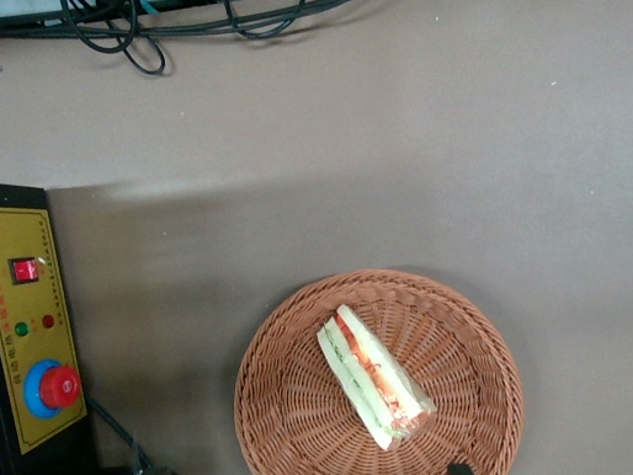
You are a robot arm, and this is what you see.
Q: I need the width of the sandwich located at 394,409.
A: Approx. 0.054 meters
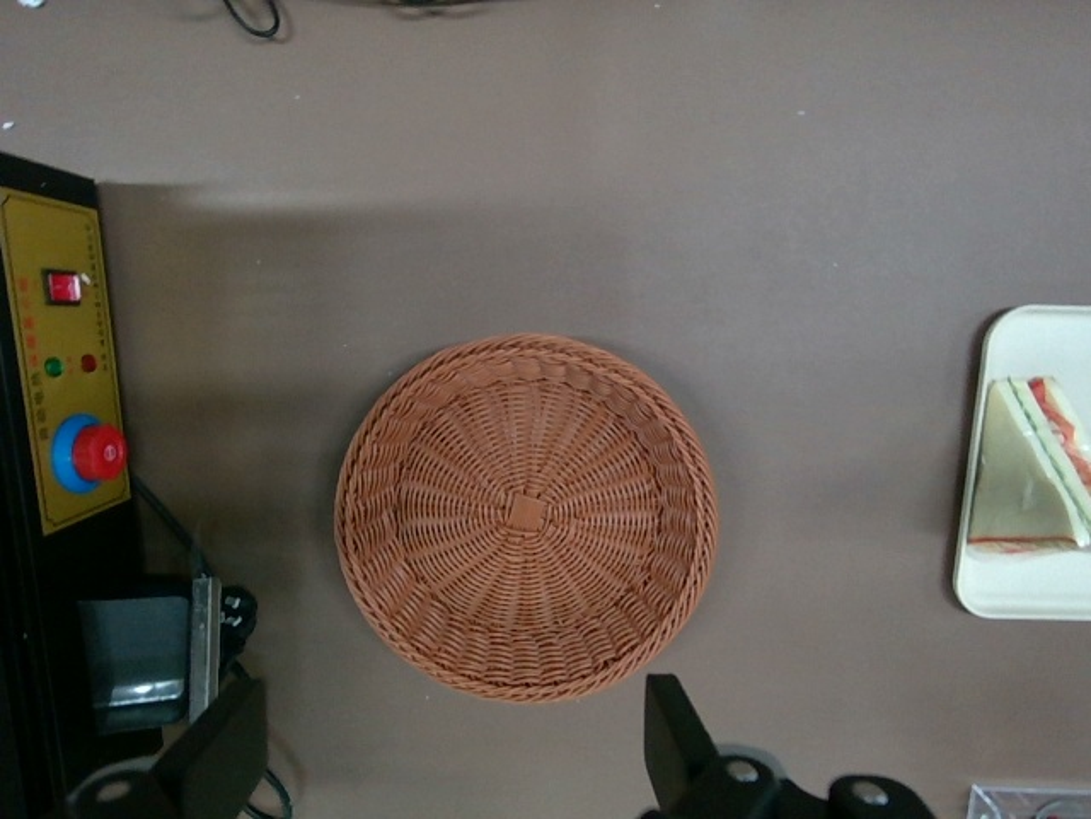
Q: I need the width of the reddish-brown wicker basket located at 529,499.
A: Approx. 0.290 meters
